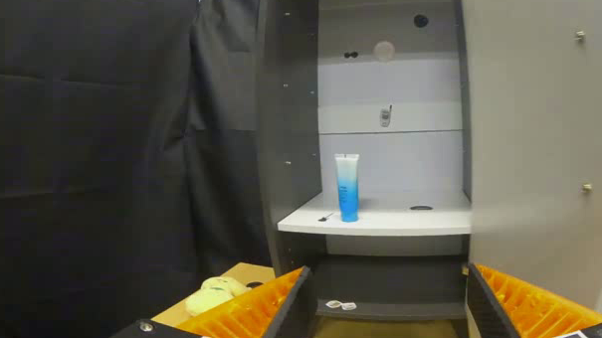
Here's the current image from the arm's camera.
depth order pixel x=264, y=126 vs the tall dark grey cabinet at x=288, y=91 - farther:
tall dark grey cabinet at x=288, y=91
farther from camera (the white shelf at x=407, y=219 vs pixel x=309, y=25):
pixel x=309, y=25
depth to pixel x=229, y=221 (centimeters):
121
